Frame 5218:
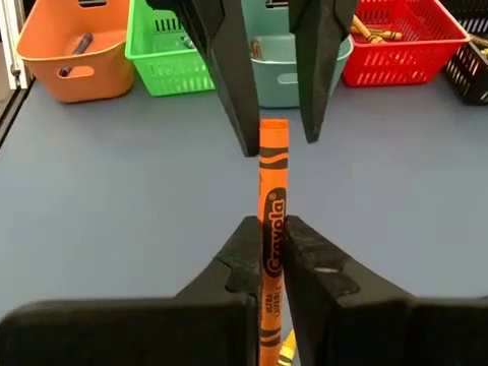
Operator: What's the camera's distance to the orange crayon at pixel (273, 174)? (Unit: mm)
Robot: 97
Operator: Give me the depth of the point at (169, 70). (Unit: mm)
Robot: 316
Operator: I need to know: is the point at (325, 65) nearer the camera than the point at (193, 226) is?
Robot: Yep
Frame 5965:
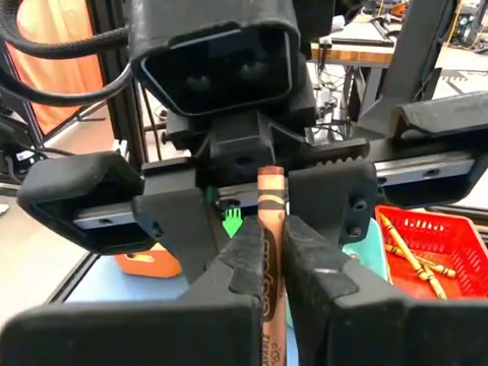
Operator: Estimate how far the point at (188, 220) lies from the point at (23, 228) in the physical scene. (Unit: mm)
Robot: 1810
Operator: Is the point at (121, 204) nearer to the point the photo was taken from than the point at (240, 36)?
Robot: Nope
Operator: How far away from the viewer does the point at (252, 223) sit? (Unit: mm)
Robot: 99
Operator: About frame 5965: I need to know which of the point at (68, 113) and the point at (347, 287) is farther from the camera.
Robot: point at (68, 113)
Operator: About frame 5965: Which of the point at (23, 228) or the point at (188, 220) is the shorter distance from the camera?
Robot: point at (188, 220)
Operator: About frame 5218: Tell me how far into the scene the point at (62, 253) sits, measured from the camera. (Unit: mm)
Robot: 241
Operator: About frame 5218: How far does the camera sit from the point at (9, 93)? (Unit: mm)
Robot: 356
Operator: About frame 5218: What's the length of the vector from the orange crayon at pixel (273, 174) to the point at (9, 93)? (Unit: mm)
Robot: 384
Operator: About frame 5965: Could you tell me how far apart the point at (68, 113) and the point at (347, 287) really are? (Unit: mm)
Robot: 3009
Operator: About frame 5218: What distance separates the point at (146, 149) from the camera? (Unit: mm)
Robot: 305
